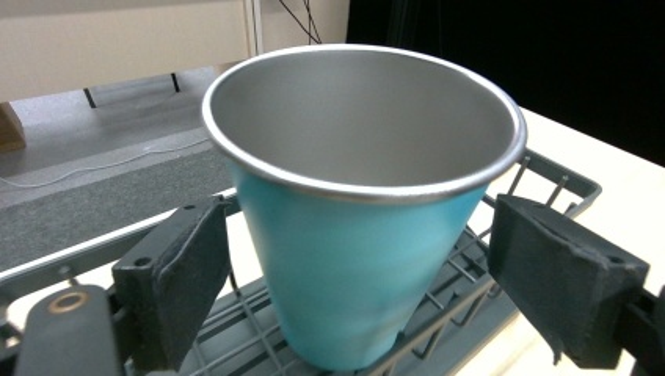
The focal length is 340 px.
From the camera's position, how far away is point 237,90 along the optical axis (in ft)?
0.374

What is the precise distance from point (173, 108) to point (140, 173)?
22.23 inches

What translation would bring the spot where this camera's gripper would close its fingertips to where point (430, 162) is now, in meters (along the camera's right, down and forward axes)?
(0.028, -0.018, 0.018)

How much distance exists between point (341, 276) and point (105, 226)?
1.308 m

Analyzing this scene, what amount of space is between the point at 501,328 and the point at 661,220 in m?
0.218

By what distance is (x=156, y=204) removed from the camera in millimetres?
1238

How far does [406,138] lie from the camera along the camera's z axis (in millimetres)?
139

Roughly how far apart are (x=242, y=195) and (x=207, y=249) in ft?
0.056

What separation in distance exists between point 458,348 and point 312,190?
168 mm

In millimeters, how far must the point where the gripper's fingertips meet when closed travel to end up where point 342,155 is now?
44

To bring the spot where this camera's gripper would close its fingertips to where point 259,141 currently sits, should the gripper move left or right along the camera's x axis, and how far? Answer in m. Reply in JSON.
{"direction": "left", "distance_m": 0.037}

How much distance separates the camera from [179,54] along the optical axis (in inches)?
51.77

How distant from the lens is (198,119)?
171.7cm

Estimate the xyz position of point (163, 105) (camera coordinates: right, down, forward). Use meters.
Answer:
(-0.903, -0.444, 1.816)

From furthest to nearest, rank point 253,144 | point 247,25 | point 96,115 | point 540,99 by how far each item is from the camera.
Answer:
point 96,115, point 247,25, point 540,99, point 253,144

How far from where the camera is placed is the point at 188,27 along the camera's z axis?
127.9cm

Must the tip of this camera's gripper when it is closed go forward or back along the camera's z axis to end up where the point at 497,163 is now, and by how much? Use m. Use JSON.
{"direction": "back", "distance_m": 0.038}

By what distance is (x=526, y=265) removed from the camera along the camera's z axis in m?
0.082

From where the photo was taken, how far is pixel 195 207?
0.287ft

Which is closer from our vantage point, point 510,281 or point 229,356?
point 510,281

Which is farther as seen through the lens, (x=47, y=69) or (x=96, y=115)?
(x=96, y=115)

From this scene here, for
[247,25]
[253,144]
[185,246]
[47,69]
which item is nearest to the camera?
[185,246]

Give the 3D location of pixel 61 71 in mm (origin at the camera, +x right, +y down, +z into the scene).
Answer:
(-916, -397, 1143)

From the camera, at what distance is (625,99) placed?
792 millimetres

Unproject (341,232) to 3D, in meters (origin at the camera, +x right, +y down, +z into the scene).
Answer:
(0.002, 0.010, 0.079)

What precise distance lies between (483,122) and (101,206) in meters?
1.425
